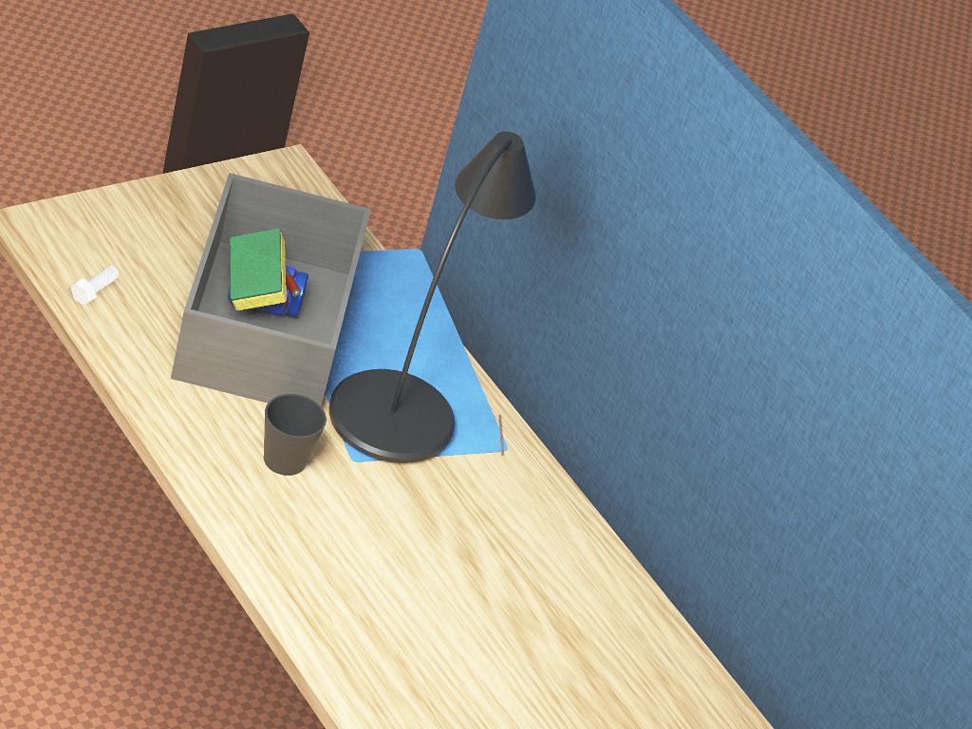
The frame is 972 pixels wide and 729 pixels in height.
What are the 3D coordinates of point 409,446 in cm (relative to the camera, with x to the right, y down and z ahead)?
(-10.0, 10.7, 344.4)

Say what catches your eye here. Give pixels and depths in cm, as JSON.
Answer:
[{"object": "cup", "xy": [291, 432], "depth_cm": 340.6}, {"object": "battery", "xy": [291, 284], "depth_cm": 352.5}]

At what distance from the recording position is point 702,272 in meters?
3.640

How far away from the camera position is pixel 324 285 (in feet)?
12.020

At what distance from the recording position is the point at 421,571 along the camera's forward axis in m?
3.311

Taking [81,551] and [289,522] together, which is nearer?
[289,522]

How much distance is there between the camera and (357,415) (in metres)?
3.465

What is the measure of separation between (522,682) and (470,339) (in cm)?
105.9

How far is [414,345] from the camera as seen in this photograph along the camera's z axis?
3.418m

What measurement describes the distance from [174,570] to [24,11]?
1.525 metres

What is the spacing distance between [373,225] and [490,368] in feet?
3.356

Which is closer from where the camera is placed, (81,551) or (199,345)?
(199,345)

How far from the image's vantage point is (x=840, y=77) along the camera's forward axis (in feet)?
19.198

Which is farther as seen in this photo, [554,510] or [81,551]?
[81,551]

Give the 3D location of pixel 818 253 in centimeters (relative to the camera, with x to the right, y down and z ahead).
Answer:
(43.1, -14.3, 342.6)

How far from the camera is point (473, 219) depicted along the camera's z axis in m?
4.093

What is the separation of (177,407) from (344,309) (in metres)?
0.251

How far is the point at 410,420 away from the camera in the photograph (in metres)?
3.480
